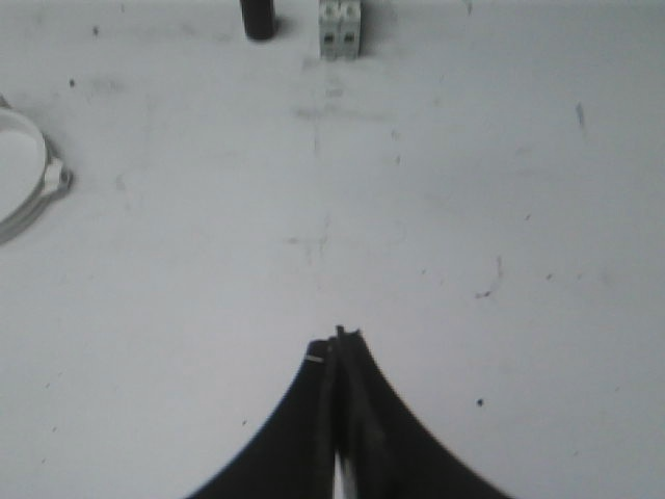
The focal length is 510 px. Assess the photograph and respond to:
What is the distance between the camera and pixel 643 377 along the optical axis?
1.093 ft

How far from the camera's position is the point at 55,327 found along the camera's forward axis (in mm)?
350

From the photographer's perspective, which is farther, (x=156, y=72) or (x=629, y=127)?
(x=156, y=72)

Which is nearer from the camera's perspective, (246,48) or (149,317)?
(149,317)

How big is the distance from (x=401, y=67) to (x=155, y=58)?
0.740ft

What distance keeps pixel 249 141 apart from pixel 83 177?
135mm

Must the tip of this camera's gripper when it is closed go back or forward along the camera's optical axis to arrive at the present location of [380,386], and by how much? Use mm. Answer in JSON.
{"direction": "back", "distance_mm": 26}

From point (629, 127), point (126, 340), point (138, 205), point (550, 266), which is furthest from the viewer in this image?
point (629, 127)

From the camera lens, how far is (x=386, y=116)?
44.0 cm

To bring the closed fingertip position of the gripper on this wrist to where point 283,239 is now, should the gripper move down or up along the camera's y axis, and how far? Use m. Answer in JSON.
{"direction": "up", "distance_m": 0.030}

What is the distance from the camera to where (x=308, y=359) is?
0.346 ft

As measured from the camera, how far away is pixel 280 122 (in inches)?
17.27

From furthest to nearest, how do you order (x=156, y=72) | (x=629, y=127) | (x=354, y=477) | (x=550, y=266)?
(x=156, y=72), (x=629, y=127), (x=550, y=266), (x=354, y=477)

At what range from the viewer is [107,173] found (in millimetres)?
413

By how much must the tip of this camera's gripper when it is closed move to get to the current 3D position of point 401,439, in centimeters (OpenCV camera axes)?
(0.7, -0.3, -4.2)

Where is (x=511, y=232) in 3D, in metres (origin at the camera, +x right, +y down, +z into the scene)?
(0.137, -0.004, 0.386)

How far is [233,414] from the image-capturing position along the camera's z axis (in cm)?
32.3

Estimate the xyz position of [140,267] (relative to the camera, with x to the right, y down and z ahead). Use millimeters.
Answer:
(-136, 22, 372)

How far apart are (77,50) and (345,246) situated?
0.32 metres

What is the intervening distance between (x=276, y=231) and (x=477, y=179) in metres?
0.16

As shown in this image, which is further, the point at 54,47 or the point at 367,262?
the point at 54,47

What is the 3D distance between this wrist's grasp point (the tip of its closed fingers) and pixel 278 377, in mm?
228

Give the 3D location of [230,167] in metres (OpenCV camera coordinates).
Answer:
(-0.081, -0.056, 0.416)

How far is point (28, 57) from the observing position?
18.65 inches

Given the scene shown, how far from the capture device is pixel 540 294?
0.36 meters

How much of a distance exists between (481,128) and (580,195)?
3.75 inches

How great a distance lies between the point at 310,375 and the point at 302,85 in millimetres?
398
